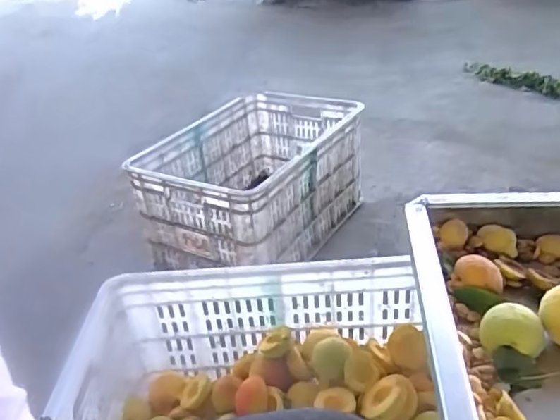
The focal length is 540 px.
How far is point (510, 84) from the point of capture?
2230 mm

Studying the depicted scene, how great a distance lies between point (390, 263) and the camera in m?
0.818

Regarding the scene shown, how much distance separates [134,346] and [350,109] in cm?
84.2

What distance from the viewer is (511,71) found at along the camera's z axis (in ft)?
7.628

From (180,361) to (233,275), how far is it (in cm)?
20.8

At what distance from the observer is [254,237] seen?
1099 millimetres

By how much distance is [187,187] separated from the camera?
1.113 meters

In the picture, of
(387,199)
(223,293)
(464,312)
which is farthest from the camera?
(387,199)

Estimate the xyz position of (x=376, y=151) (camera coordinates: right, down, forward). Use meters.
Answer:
(0.325, -0.195, 1.816)

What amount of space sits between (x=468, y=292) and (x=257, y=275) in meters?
0.372

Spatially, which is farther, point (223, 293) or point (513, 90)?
point (513, 90)

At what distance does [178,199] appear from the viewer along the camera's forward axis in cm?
115.3

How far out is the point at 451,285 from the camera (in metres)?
0.538

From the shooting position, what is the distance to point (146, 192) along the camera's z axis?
120.2 centimetres

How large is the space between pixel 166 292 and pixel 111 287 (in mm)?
83

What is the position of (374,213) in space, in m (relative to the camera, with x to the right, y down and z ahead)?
(0.259, 0.009, 1.476)

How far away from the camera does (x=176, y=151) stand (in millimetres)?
1344

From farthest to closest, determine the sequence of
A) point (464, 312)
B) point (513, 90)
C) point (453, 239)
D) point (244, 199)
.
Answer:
point (513, 90)
point (244, 199)
point (453, 239)
point (464, 312)

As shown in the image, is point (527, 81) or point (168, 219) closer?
point (168, 219)

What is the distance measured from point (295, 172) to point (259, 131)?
19.77 inches

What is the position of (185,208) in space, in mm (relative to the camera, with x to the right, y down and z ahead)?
(-203, -2, 1159)

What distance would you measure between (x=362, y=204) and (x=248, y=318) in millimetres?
732

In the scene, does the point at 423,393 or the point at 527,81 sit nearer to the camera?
the point at 423,393
